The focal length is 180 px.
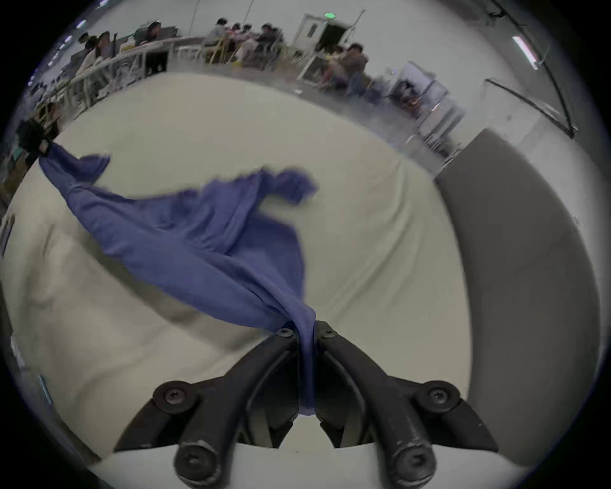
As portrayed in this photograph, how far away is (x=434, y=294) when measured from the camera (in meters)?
0.34

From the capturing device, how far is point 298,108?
556mm

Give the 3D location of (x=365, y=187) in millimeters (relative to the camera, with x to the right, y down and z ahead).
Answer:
(151, -143, 427)

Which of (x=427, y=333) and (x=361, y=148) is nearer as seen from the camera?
(x=427, y=333)

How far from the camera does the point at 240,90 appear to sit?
52.3cm

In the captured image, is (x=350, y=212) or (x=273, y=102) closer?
(x=350, y=212)

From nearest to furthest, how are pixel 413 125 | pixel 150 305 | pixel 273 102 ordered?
pixel 150 305
pixel 273 102
pixel 413 125

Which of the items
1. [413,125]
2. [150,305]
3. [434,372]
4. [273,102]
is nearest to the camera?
[150,305]

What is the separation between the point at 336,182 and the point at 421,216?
0.961ft

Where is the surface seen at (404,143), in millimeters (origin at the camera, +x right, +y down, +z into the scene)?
(1650, -1683, 2413)

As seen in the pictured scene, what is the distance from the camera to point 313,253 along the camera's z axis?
0.29 m

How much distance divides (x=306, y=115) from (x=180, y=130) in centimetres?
42.6

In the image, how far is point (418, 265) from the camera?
14.36 inches

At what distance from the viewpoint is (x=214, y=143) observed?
33.7cm

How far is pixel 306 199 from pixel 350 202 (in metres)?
0.10

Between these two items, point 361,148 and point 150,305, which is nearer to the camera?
point 150,305

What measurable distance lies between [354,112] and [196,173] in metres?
2.94

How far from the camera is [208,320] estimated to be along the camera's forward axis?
0.20 meters

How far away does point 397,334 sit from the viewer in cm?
26.9

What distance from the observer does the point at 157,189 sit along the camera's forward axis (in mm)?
244

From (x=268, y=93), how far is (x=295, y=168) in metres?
0.52

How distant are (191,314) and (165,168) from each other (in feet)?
0.93

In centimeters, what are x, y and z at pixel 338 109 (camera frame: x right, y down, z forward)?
(47.0, -191.2, 208.5)
